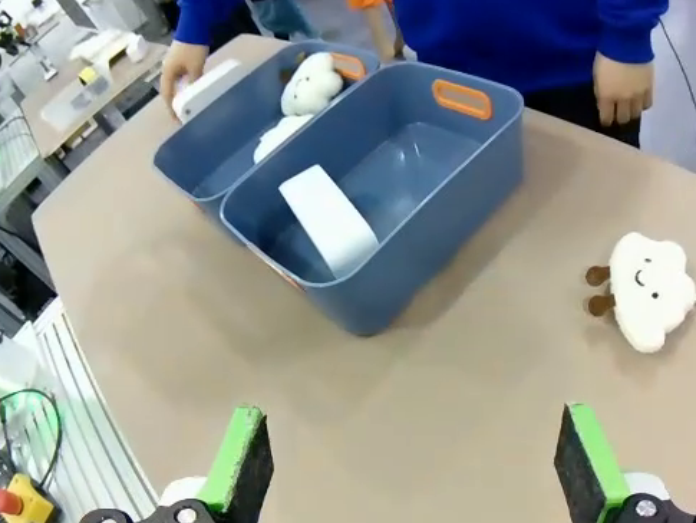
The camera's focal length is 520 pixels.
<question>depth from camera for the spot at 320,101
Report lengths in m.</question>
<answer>roughly 0.69 m</answer>
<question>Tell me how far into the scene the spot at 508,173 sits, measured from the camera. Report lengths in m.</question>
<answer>roughly 0.49 m</answer>
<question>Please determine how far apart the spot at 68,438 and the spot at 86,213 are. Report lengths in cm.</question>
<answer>roughly 38 cm</answer>
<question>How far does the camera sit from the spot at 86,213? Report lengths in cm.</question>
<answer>roughly 84 cm</answer>
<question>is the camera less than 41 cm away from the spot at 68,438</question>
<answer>no</answer>
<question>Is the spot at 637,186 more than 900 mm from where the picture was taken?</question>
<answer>no</answer>
